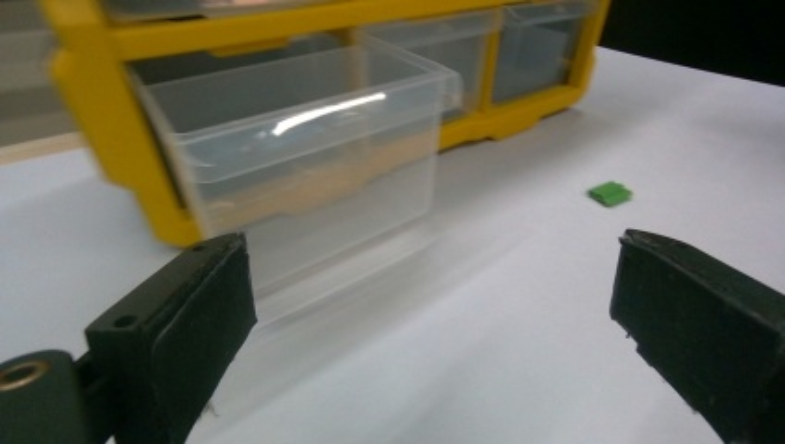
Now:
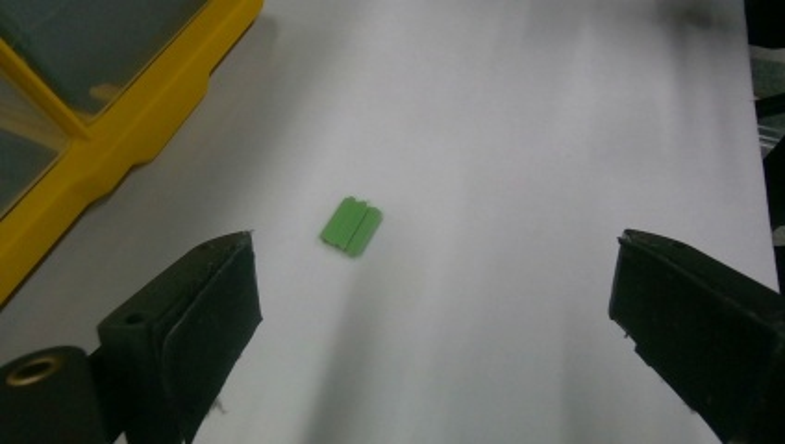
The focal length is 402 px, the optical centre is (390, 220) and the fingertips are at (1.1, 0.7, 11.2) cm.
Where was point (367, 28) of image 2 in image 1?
[644, 128]
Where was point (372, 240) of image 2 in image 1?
[623, 202]
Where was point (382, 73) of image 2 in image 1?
[649, 146]
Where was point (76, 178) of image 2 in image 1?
[473, 123]
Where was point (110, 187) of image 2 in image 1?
[477, 138]
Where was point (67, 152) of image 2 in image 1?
[472, 115]
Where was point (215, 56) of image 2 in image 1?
[543, 111]
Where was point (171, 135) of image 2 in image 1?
[510, 135]
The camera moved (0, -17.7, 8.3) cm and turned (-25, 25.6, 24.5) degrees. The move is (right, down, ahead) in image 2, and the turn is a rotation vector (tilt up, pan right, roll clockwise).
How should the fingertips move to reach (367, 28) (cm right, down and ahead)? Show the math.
In image 1: (644, 128)
Lens distortion: small
Without the rotation = (644, 128) rotated by (25, -25.6, -24.5) degrees = (370, -135)
Parallax in y = -135 - 28 = -163 px
Pixels from centre = -135 - 220 = -355 px
Depth = (focal length · move down - pixels from centre · move ahead) / parallax = (402 · (-17.7) - (-355) · 8.3) / (-163) = (-7115.4 - (-2946.5)) / (-163) = -4168.9 / (-163) = 25.6 cm
Right of the camera = (x - centre x) · depth / focal length = (367 - 390) · 25.6 / 402 = -1.5 cm
Down from the camera = (y - centre y) · depth / focal length = (28 - 220) · 25.6 / 402 = -12.2 cm
Offset = (right, down, depth) - fingertips = (-1.5, -12.2, 25.6) - (1.1, 0.7, 11.2) = (-2.6, -12.9, 14.4) cm
Would the fingertips close on that exact spot? no
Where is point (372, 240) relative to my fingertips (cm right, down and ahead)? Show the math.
In image 1: (623, 202)
Lens distortion: small
Without the rotation = (623, 202) rotated by (25, -25.6, -24.5) degrees = (376, -36)
Parallax in y = -36 - 240 = -276 px
Pixels from centre = -36 - 220 = -256 px
Depth = (focal length · move down - pixels from centre · move ahead) / parallax = (402 · (-17.7) - (-256) · 8.3) / (-276) = (-7115.4 - (-2124.8)) / (-276) = -4990.6 / (-276) = 18.1 cm
Right of the camera = (x - centre x) · depth / focal length = (372 - 390) · 18.1 / 402 = -0.8 cm
Down from the camera = (y - centre y) · depth / focal length = (240 - 220) · 18.1 / 402 = 0.9 cm
Offset = (right, down, depth) - fingertips = (-0.8, 0.9, 18.1) - (1.1, 0.7, 11.2) = (-1.9, 0.2, 6.9) cm
Would the fingertips close on that exact spot? no
